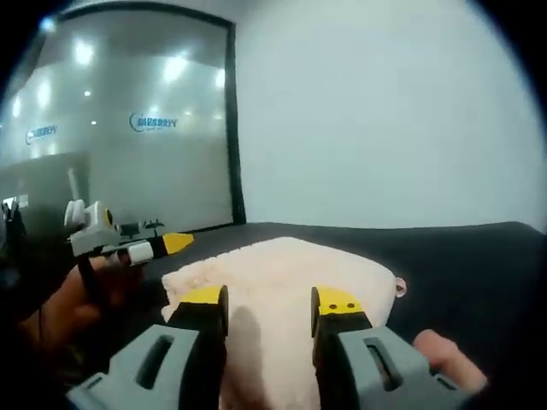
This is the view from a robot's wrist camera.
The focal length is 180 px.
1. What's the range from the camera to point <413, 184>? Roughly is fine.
About 16in.
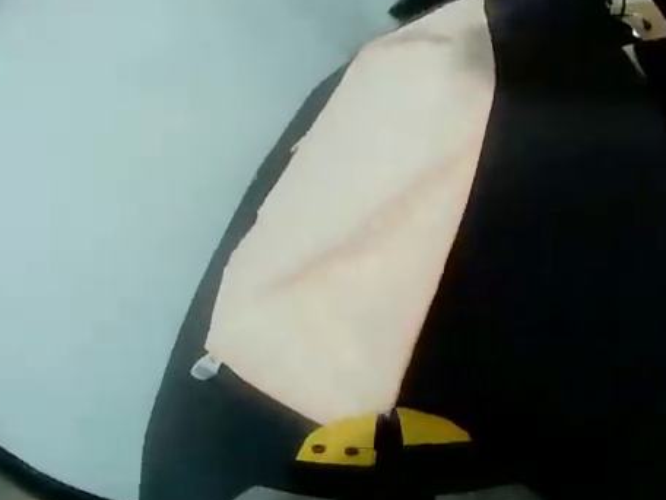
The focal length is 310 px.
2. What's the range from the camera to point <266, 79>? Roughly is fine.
About 29in.
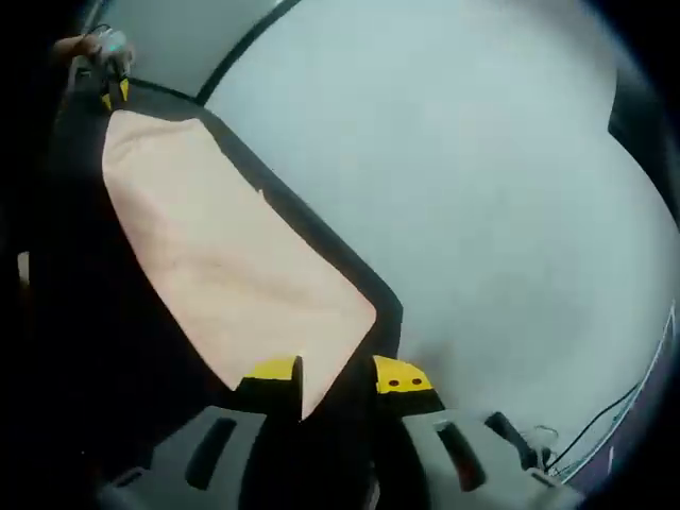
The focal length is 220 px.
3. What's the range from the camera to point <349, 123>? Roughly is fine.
About 24in.
